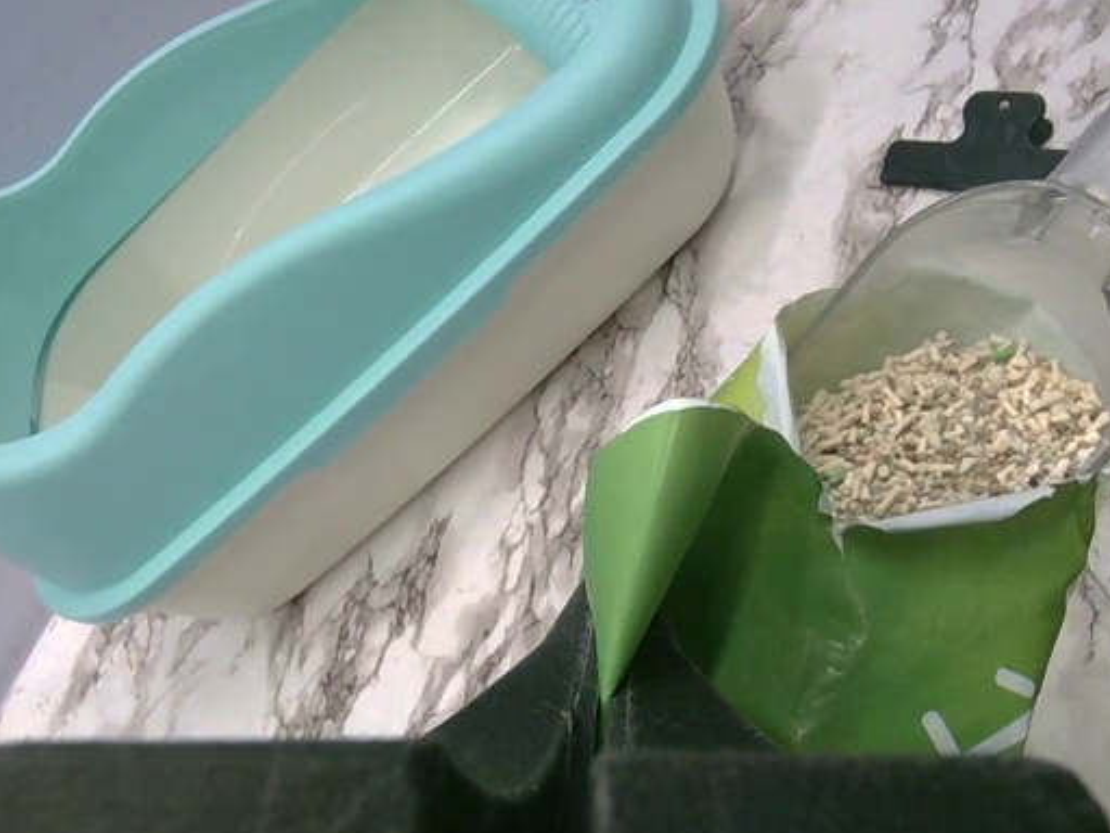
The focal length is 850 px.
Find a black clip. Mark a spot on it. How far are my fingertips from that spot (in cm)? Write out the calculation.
Where the fingertips would meet: pixel (619, 601), depth ≈ 14.9 cm
Black clip: pixel (1004, 135), depth ≈ 37.8 cm
Ahead = object depth - fingertip depth = 37.8 - 14.9 = 22.9 cm
Right of the fingertips ≈ 16.3 cm
Down from the fingertips ≈ -17.9 cm
Total distance = √(ahead² + right² + down²) = √(22.9² + 16.3² + (-17.9)²) = 33.3 cm
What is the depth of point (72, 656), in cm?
57.7
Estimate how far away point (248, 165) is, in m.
0.589
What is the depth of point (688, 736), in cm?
8.2
